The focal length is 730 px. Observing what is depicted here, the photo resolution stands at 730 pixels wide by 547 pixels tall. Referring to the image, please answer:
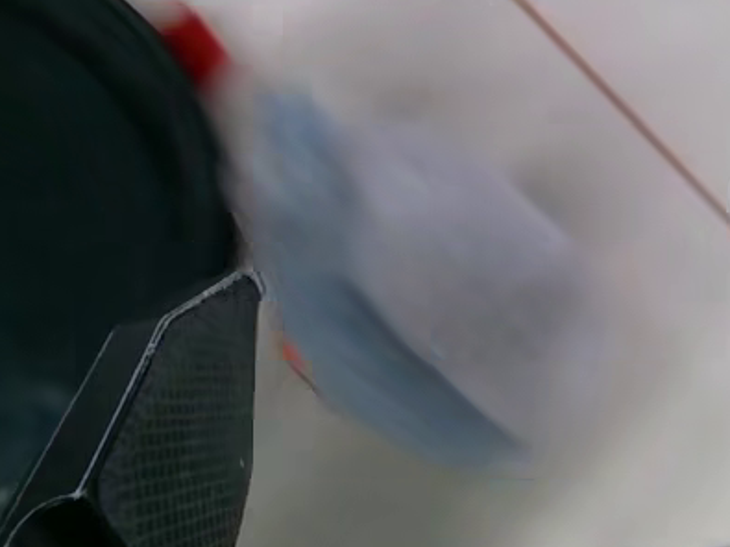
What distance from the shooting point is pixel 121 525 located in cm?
6.6

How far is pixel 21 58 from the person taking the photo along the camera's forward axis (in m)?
0.182

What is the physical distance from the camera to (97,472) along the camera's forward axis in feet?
0.210

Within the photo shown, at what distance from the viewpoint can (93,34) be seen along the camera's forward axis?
0.610ft

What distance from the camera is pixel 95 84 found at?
184 millimetres

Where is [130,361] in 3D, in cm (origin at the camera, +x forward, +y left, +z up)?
(7.5, 2.3, -0.9)

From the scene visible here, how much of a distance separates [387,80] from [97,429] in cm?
16.2

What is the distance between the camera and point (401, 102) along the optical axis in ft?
0.689

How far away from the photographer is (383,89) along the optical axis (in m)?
0.210

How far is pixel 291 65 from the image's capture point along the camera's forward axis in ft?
0.667

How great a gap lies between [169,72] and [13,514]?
146mm

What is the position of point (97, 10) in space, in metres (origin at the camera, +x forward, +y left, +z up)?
(0.187, 0.069, 0.068)

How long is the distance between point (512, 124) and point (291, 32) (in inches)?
2.83

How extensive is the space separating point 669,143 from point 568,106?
0.038 meters

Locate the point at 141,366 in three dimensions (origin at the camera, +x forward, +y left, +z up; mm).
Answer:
(74, 22, -9)

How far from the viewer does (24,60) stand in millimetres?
182

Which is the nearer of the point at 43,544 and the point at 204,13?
the point at 43,544

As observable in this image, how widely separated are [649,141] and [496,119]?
2.19 inches

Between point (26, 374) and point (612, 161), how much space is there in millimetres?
174
